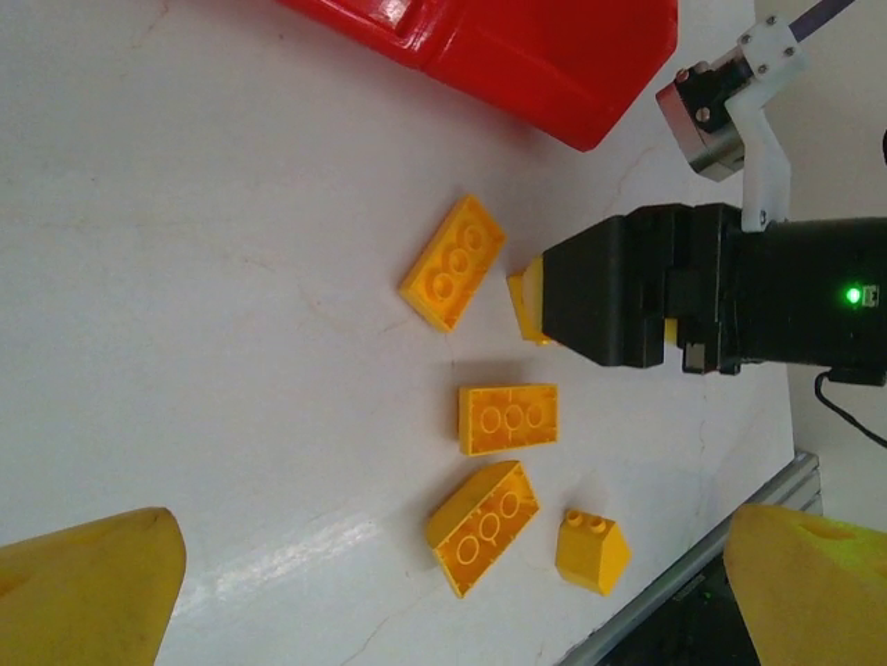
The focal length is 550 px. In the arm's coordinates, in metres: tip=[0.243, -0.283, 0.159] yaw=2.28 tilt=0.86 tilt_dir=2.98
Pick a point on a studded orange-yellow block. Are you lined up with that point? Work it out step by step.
Studded orange-yellow block: at (445, 278)
Where the gripper would land, going straight down: (201, 448)
Gap right in the picture ≈ 0.107 m
Gap up in the picture ≈ 0.071 m
Picture right, in the arm's axes = (cos(yaw), sin(yaw)) = (cos(2.28), sin(2.28)) = (-0.651, 0.759)
Picture up, in the arm's axes = (-sin(yaw), cos(yaw)) = (-0.759, -0.651)
Move = gap right × picture right + gap up × picture up = 0.107 × (-0.651, 0.759) + 0.071 × (-0.759, -0.651) = (-0.124, 0.035) m
Target = tip + move = (0.243, -0.283) + (-0.124, 0.035) = (0.119, -0.248) m
Length of the move = √((-0.124)² + 0.035²) = 0.129 m
Lined up (within 0.02 m)? 0.129 ≥ 0.02, so no
